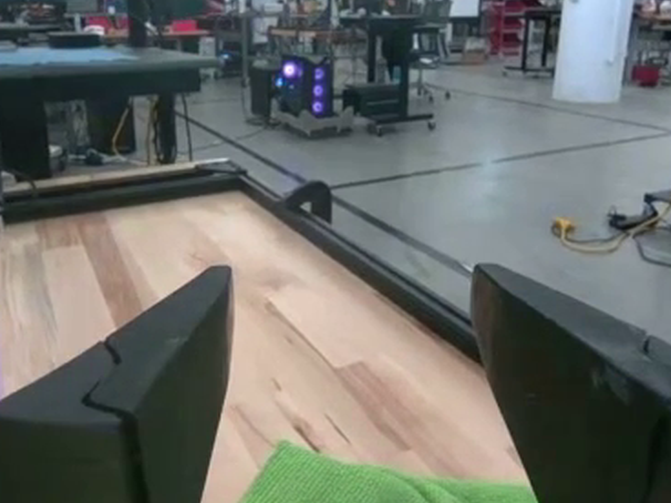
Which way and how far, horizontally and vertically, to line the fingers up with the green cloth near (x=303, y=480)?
left by 7 mm, down by 155 mm
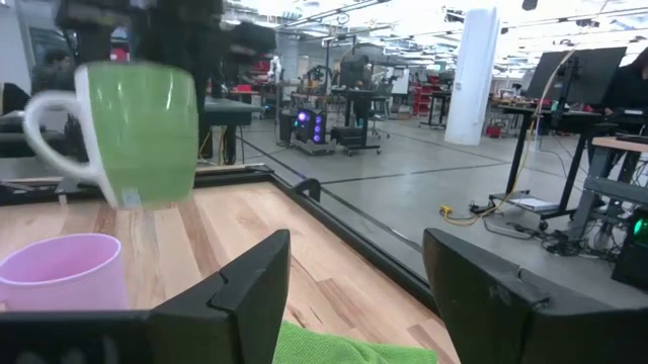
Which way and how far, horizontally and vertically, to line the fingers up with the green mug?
left by 151 mm, up by 26 mm
